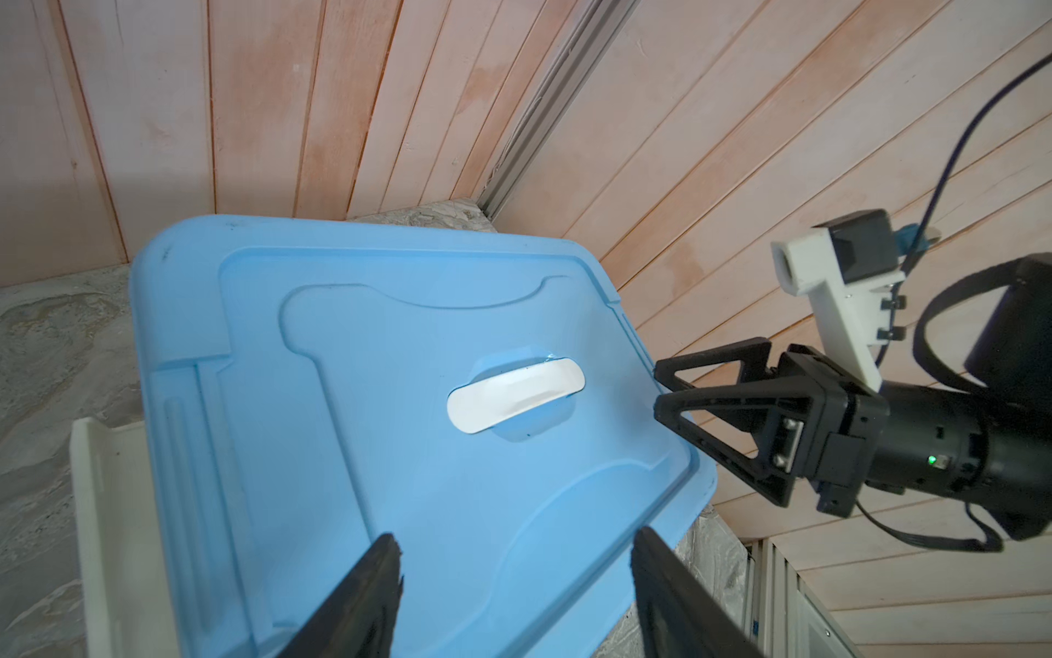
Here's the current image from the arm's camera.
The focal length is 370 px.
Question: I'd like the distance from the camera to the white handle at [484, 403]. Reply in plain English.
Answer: From the viewpoint of this photo, the white handle at [484, 403] is 205 millimeters away.

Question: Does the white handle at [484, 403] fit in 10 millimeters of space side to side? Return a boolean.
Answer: false

